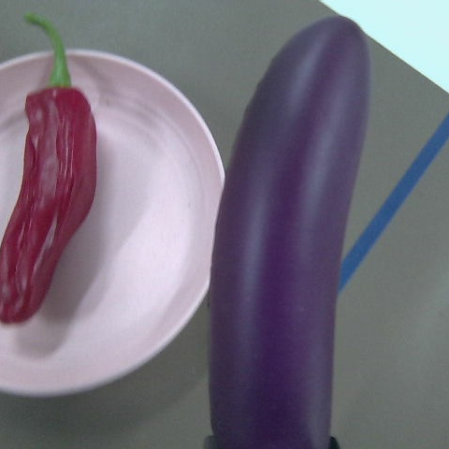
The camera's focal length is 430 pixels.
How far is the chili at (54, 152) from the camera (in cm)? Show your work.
Actual span ≈ 16.2 cm
Endpoints: (35, 313), (66, 56)
Apparent span = √((66 - 35)² + (313 - 56)²) = 259 px
Distance from the camera = focal length · actual span / apparent span = 430 · 16.2 / 259 = 26.9 cm
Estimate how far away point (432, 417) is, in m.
0.263
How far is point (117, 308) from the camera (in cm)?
26.8
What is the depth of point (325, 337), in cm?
16.9
